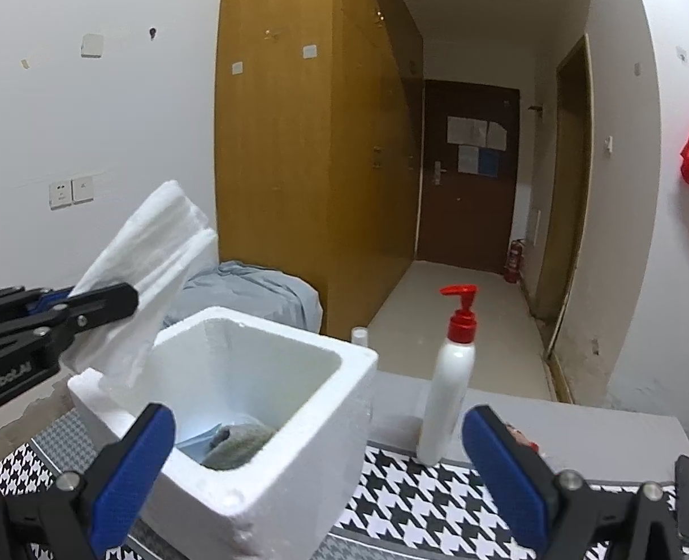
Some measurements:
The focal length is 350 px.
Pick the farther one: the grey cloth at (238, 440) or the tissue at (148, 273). grey cloth
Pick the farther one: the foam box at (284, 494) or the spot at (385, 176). spot at (385, 176)
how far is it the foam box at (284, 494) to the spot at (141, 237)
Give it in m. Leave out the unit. 0.156
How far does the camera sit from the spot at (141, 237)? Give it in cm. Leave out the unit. 16.0
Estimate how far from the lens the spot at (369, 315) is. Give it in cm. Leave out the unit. 231.2
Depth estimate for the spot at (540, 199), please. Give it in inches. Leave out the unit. 106.8
